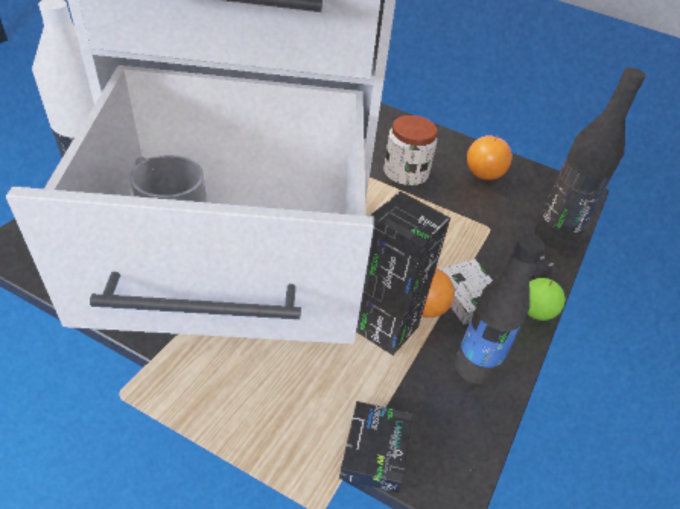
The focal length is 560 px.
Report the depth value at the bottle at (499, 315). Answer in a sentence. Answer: It's 64.8 cm away.
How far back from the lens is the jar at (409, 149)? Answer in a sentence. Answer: It's 99.3 cm away.
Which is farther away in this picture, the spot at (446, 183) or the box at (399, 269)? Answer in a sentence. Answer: I'd go with the spot at (446, 183).
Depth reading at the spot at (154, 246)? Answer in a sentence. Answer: It's roughly 46.4 cm from the lens.
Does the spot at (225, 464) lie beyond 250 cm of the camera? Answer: no
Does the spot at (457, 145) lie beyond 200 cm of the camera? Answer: no
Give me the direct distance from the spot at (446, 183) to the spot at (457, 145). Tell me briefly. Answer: Estimated: 14.0 cm.
